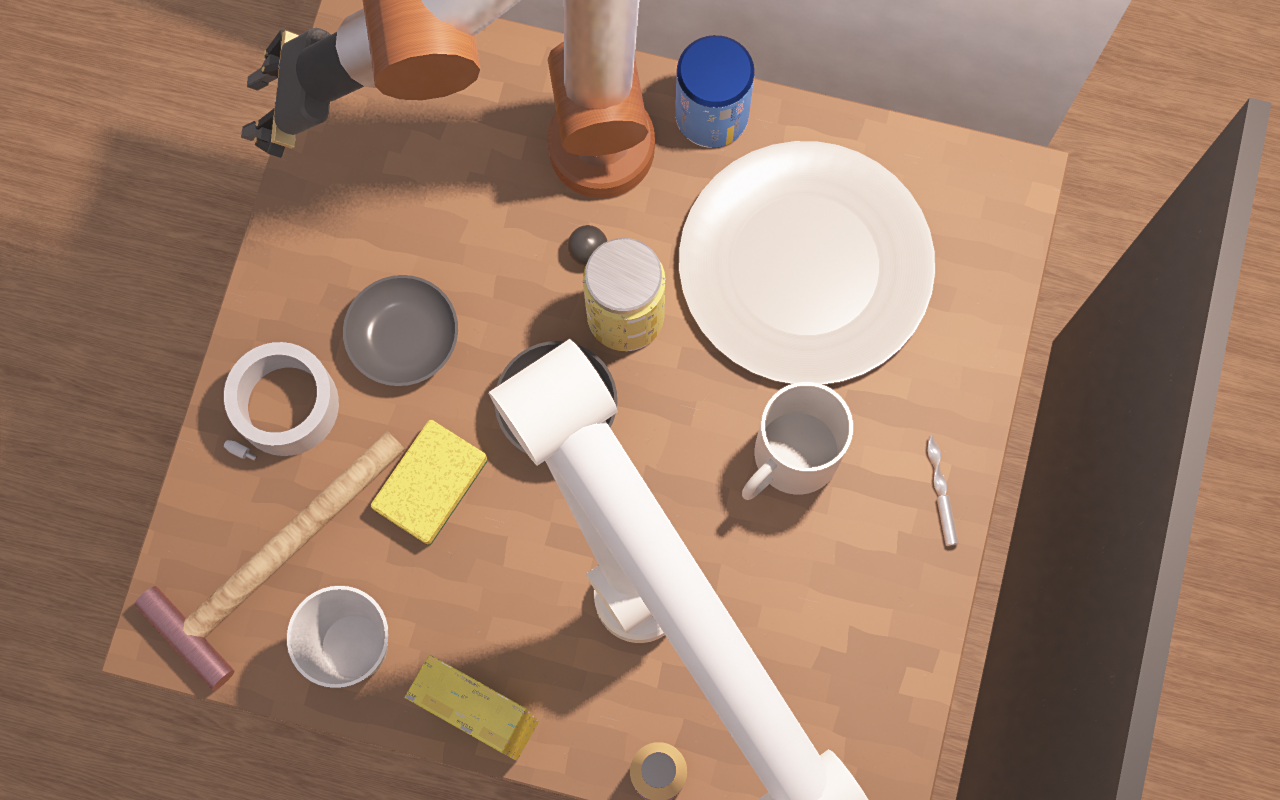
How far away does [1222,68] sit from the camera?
247.7 cm

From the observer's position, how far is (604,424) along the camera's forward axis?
4.198 feet

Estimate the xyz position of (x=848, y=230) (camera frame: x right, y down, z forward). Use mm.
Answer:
(206, -167, 1754)

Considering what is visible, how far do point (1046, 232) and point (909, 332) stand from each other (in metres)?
0.178

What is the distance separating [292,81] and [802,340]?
55.3cm

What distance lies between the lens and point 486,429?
5.621 ft

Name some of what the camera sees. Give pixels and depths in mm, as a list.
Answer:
- plate (807, 262): 1747 mm
- jar (624, 294): 1605 mm

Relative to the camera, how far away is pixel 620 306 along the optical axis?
5.256 ft

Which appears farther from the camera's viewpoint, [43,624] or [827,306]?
[43,624]

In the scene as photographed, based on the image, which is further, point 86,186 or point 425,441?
point 86,186

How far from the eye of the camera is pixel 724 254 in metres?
1.746

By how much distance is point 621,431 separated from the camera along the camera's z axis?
1.712 metres

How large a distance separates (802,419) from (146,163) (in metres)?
1.174

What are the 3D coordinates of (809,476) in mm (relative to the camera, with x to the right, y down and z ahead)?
(154, 69, 1611)

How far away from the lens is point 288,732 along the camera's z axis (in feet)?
7.444

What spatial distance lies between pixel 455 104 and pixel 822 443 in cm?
50.4

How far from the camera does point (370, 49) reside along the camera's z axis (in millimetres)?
1352

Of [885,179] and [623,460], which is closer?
[623,460]
